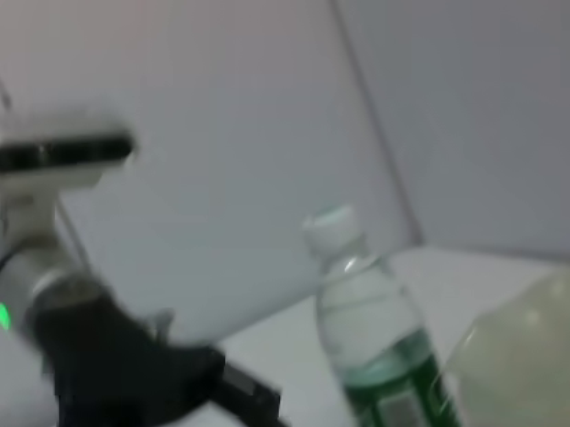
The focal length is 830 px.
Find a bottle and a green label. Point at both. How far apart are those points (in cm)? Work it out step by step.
Bottle: at (371, 328), depth ~ 46.2 cm
Green label: at (405, 415), depth ~ 46.9 cm
Difference across the image ~ 5.3 cm
Depth difference = 46.9 - 46.2 = 0.7 cm
Total distance = sqrt(difference across the image**2 + depth difference**2) = sqrt(5.3**2 + 0.7**2) = 5.3 cm
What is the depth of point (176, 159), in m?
0.89
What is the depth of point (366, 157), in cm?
93.1
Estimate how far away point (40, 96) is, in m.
0.84
